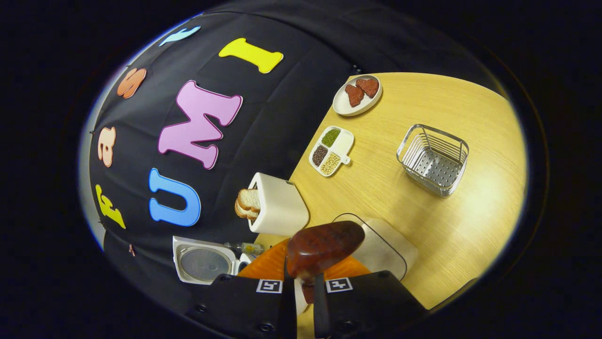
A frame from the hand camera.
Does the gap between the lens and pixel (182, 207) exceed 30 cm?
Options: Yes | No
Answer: Yes
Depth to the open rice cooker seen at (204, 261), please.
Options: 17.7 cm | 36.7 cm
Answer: 36.7 cm
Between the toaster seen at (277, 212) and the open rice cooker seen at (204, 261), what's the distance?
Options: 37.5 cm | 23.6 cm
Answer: 37.5 cm
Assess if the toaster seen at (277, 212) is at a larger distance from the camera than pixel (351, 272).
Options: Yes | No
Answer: Yes
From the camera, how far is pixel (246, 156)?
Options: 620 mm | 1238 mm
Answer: 620 mm
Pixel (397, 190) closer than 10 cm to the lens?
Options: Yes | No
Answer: No
